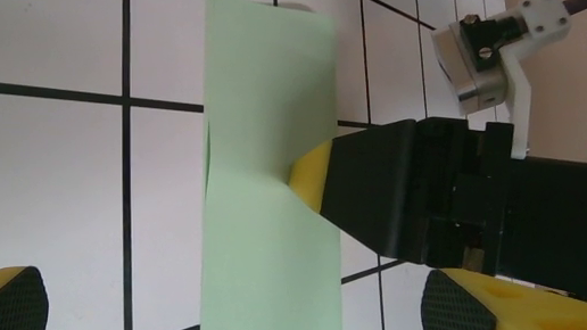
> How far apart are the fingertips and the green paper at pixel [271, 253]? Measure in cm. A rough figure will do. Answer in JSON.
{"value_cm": 15}
